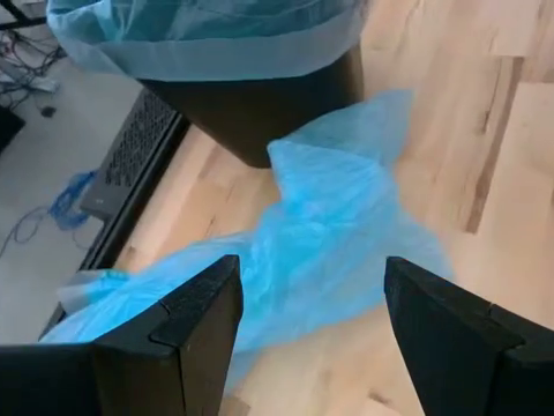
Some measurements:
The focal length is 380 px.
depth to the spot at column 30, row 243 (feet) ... 5.6
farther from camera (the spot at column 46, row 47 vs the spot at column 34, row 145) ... spot at column 46, row 47
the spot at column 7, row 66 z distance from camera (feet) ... 7.6
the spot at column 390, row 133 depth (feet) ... 1.1
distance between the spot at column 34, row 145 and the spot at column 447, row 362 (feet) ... 8.0
